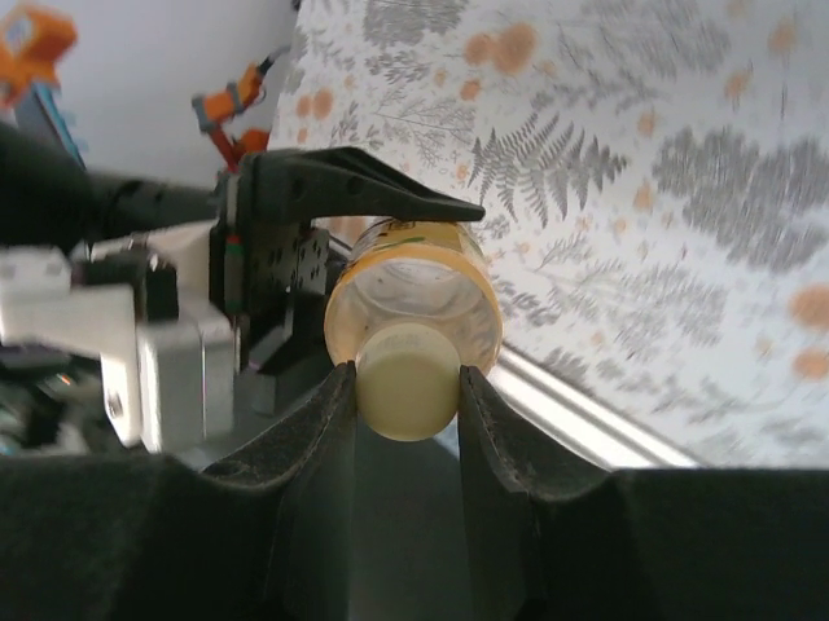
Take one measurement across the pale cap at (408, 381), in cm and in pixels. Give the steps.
Physical size ≈ 3.3 cm
Endpoints: (408, 322), (408, 441)
Size in the image = 441 - 322 = 119 px
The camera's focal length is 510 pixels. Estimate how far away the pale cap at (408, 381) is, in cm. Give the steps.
Depth = focal length · physical size / size in the image = 510 · 3.3 / 119 = 14.1 cm
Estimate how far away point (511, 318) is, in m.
0.486
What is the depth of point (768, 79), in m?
0.348
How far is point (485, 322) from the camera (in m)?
0.179
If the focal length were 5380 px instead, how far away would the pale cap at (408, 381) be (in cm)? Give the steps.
Depth = focal length · physical size / size in the image = 5380 · 3.3 / 119 = 149.2 cm
